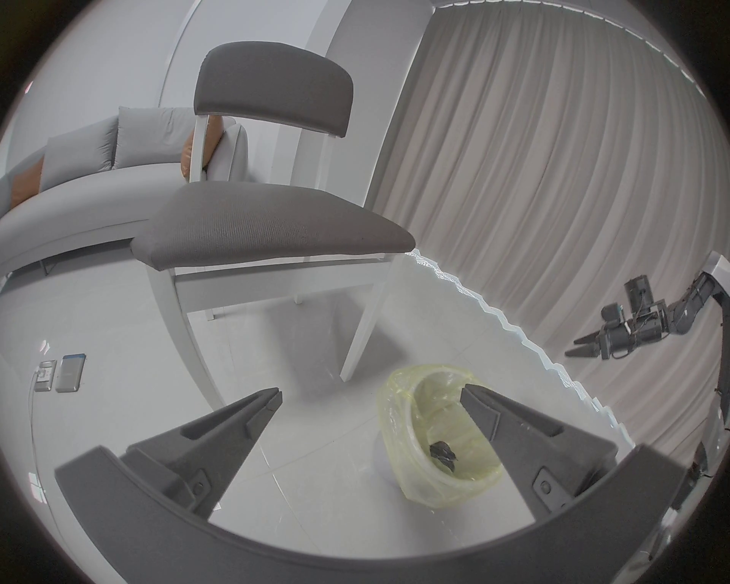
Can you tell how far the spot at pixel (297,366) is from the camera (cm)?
54.3cm.

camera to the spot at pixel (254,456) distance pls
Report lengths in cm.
31.5cm.

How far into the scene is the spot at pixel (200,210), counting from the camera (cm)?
17.6cm.

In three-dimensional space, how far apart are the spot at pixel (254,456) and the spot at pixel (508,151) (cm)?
192.5cm.

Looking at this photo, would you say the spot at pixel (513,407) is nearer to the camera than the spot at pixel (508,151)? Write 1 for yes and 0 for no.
1

